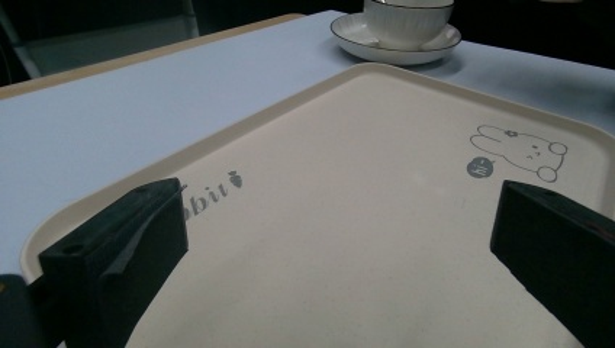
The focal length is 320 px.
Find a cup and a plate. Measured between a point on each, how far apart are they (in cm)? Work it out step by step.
Cup: pixel (406, 22), depth ≈ 41.5 cm
Plate: pixel (383, 54), depth ≈ 41.5 cm
Offset across the image ≈ 5.3 cm
Depth offset = 41.5 - 41.5 = 0.0 cm
Distance = √(offset across the image² + depth offset²) = √(5.3² + 0.0²) = 5.3 cm
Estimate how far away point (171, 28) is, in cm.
140.7
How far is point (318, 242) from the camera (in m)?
0.196
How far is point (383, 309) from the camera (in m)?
0.164
